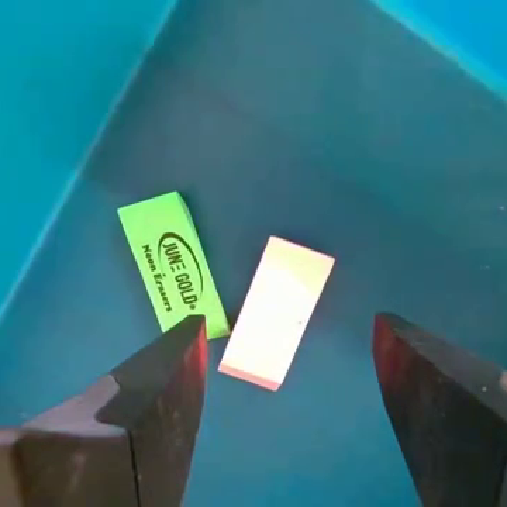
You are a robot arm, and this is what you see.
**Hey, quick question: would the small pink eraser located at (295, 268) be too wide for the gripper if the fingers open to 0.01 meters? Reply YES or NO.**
YES

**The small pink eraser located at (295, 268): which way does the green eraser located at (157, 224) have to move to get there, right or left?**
right

